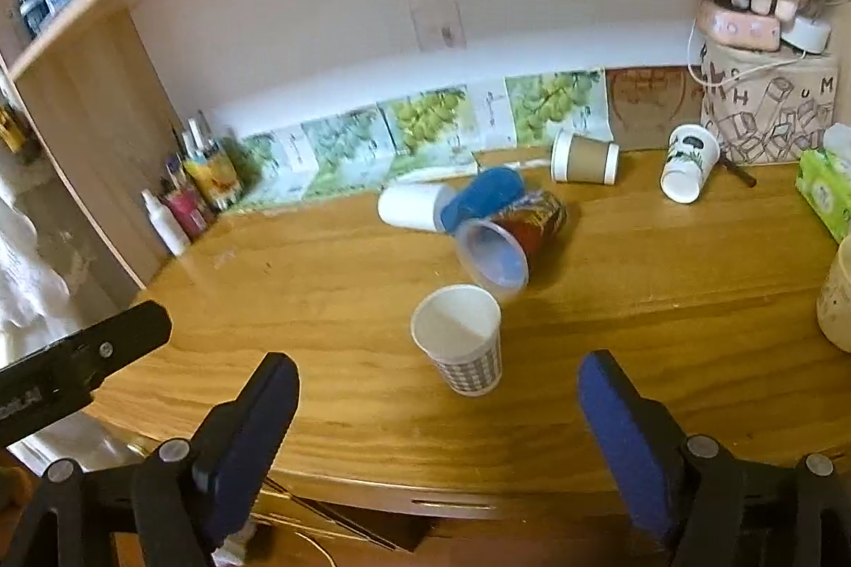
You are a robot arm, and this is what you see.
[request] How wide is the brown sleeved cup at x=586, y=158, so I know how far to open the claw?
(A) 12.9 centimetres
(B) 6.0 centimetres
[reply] B
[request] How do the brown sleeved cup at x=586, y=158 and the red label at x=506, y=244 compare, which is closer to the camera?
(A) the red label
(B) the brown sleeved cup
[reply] A
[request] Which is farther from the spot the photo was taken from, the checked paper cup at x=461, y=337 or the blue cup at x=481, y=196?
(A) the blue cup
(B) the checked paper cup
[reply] A
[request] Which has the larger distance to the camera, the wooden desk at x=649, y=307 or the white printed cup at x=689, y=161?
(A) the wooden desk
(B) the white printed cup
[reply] B
